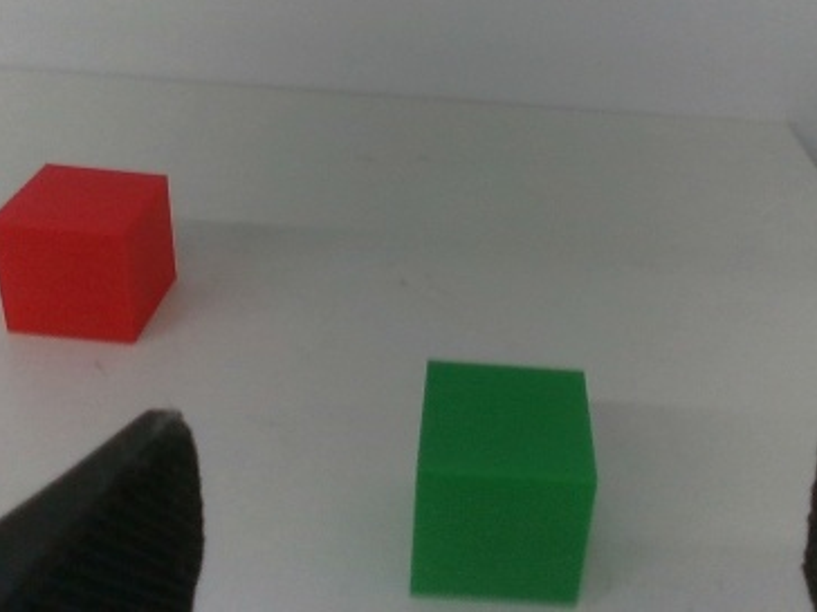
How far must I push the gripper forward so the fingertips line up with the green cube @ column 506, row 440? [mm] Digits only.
149

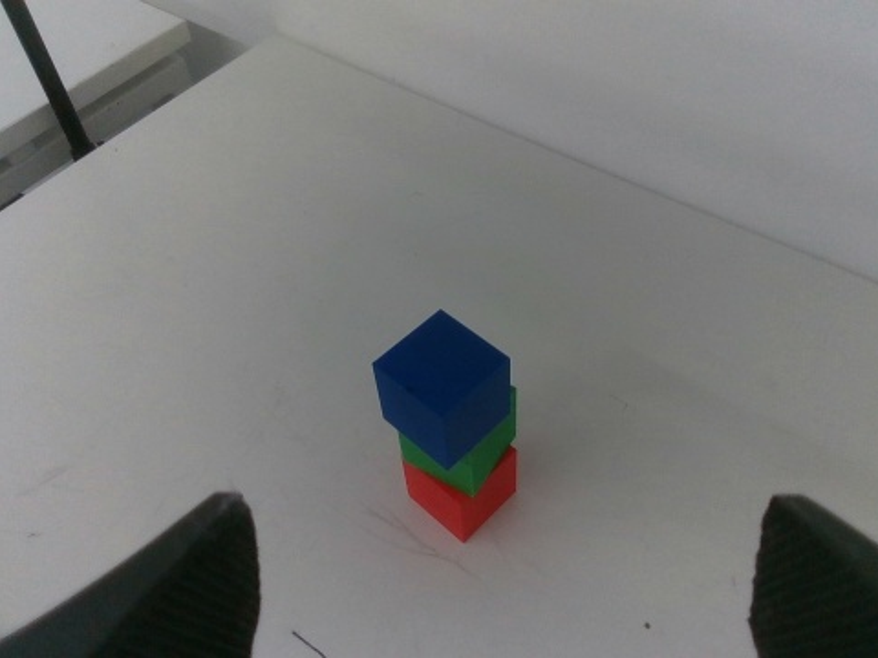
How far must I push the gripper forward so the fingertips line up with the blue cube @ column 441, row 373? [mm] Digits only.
289

